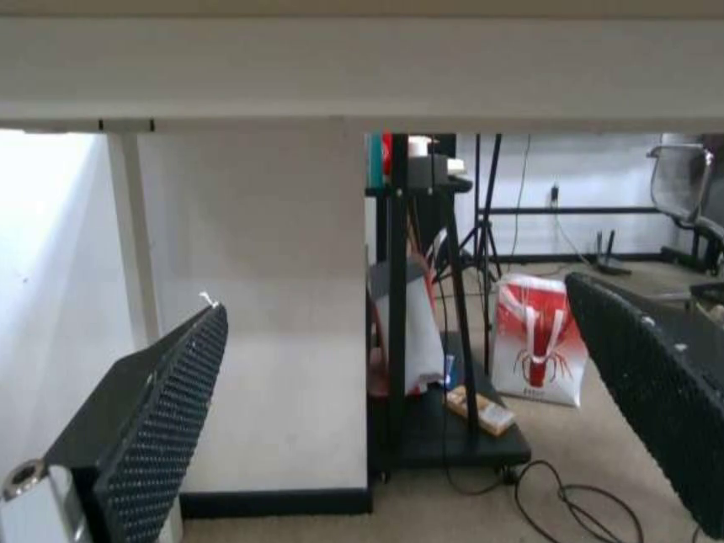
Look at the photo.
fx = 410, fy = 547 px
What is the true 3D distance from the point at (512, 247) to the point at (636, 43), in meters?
about 2.857 m
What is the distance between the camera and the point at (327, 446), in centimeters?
about 92.3 cm
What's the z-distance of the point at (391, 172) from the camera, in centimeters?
about 95.7 cm
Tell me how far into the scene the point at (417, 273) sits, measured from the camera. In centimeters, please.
about 113.5 cm
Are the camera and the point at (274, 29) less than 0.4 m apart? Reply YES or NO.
YES
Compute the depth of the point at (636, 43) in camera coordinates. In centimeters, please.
about 26.1 cm
